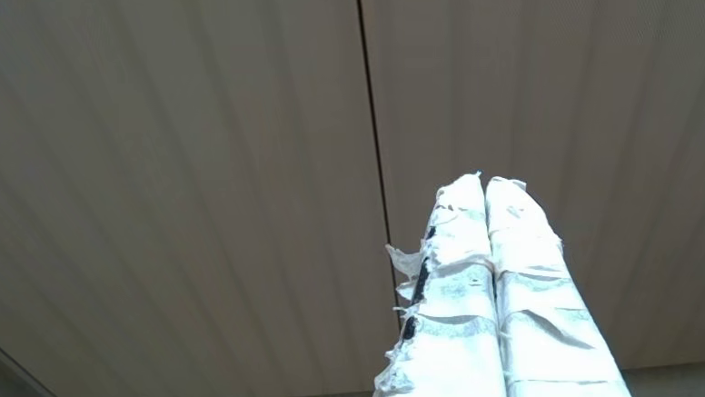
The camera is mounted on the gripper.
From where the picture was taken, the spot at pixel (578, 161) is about 0.45 meters away.
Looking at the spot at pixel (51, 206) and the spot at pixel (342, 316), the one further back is the spot at pixel (342, 316).
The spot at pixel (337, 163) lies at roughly 0.45 meters from the camera.
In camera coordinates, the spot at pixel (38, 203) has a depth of 0.49 meters.
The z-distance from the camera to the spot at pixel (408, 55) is 0.38 meters.
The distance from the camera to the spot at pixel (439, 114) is 0.42 meters.
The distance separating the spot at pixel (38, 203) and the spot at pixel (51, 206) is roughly 0.01 meters.
